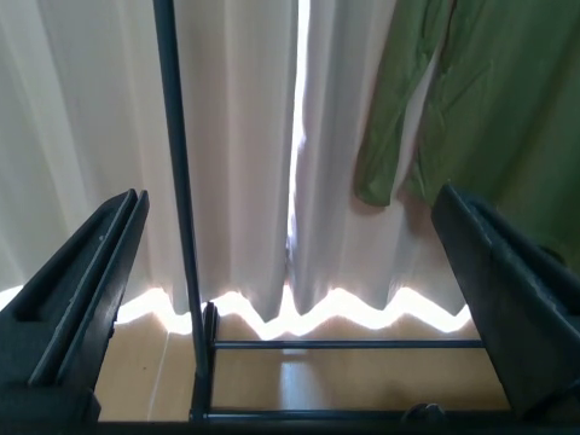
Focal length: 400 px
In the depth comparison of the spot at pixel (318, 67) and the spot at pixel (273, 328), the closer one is the spot at pixel (318, 67).
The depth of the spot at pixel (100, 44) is 636 mm.
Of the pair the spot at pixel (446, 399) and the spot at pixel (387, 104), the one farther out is the spot at pixel (446, 399).
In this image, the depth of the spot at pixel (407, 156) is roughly 739 mm.
